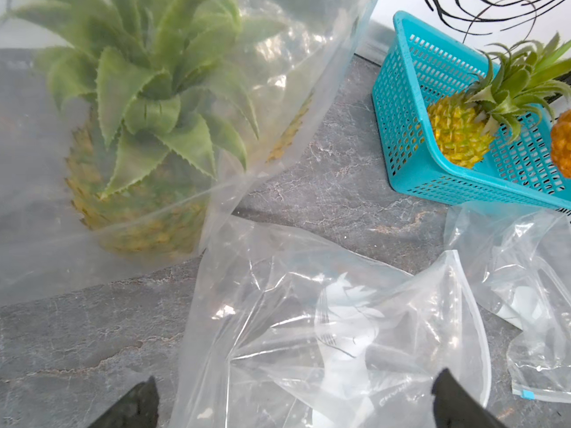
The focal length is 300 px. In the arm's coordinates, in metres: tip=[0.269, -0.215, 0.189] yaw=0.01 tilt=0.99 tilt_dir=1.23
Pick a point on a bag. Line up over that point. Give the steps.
Bag: at (323, 338)
Spot straight below the gripper: (189, 382)
Offset right in the picture ≈ 0.127 m
Offset up in the picture ≈ 0.037 m
Picture right, in the arm's axes = (cos(yaw), sin(yaw)) = (cos(0.01), sin(0.01)) = (1.000, 0.010)
Picture up, in the arm's axes = (-sin(yaw), cos(yaw)) = (-0.010, 1.000)
Move = offset right · picture right + offset up · picture up = 0.127 · (1.000, 0.010) + 0.037 · (-0.010, 1.000) = (0.127, 0.038) m
Target = tip + move = (0.269, -0.215) + (0.127, 0.038) = (0.396, -0.177) m
Distance to move = √(0.127² + 0.038²) = 0.133 m
Already lined up (within 0.02 m)? 0.133 ≥ 0.02, so no
